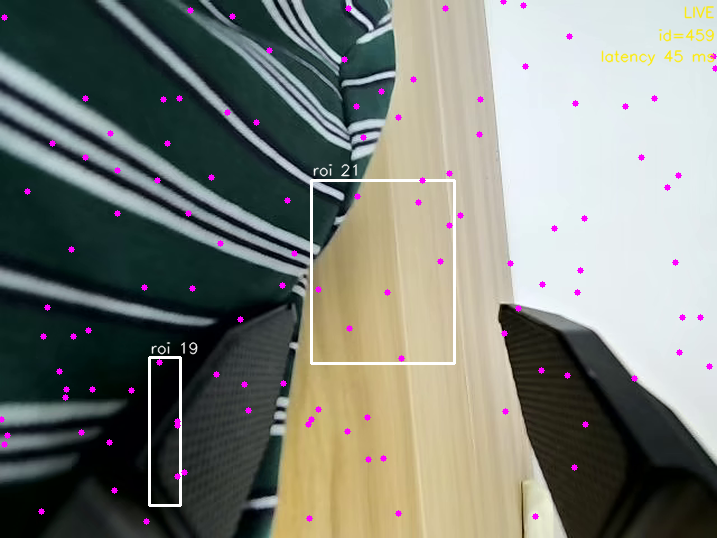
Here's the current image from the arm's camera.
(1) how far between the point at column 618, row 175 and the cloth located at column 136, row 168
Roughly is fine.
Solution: About 63 cm.
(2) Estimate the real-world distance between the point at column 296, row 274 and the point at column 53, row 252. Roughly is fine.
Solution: About 5 cm.
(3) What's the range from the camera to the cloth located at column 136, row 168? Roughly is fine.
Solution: About 7 cm.
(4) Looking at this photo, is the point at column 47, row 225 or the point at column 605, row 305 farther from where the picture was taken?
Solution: The point at column 605, row 305.
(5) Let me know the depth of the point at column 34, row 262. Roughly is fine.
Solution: About 6 cm.
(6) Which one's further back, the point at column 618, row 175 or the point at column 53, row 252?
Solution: The point at column 618, row 175.
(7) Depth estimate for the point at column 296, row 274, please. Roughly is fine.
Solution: About 10 cm.
